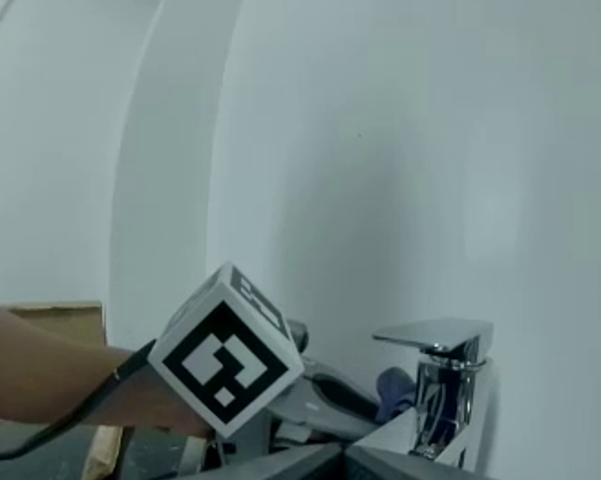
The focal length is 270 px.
I'd like the distance from the camera to the faucet @ x=435, y=382. (in metres) Answer in JSON.
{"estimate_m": 0.140}
I'd like the distance from the camera to the spot at x=287, y=188. (in metres) Answer in JSON.
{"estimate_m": 0.420}
I'd like the distance from the camera to the spot at x=525, y=229. (in metres) Answer in JSON.
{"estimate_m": 0.182}
I'd like the distance from the camera to the spot at x=362, y=77. (in metres) Answer in JSON.
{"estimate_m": 0.344}
